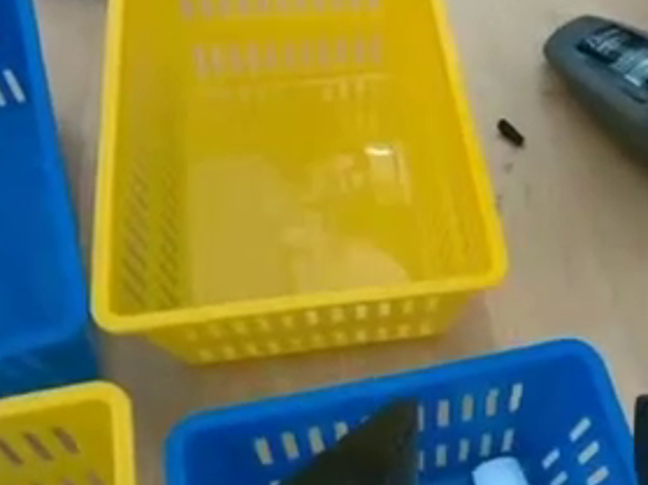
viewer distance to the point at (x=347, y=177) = 303 mm
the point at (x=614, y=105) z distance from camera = 281 mm
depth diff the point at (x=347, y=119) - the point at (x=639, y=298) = 53 mm
